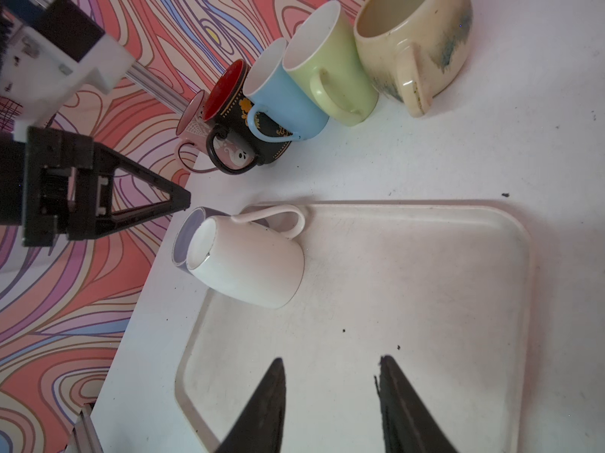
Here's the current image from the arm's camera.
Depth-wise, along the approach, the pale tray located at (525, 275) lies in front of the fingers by 68mm.
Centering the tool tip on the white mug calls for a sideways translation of 72mm to the left.
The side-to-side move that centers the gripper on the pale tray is 128mm to the right.
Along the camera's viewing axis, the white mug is 245mm out.
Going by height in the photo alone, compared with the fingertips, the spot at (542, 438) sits lower.
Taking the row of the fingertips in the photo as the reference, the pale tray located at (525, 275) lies above it.
